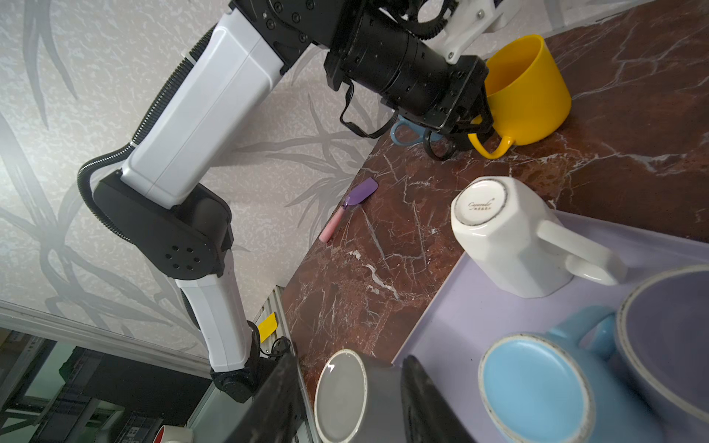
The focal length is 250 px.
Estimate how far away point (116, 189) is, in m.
0.218
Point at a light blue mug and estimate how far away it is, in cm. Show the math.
Location: (552, 392)
Endpoints: (494, 422), (616, 378)
Size in pixels = sqrt((616 - 494)^2 + (422 - 378)^2) = 130 px
Real size: about 7.2 cm
Distance = focal length * real size / size in pixels = 250 * 7.2 / 130 = 13.8 cm
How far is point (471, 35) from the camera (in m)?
0.252
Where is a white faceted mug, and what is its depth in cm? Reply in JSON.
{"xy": [508, 229], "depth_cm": 19.8}
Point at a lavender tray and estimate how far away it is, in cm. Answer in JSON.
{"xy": [473, 312], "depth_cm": 29.0}
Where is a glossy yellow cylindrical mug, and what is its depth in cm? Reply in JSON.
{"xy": [525, 86], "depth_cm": 27.8}
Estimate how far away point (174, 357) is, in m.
0.710
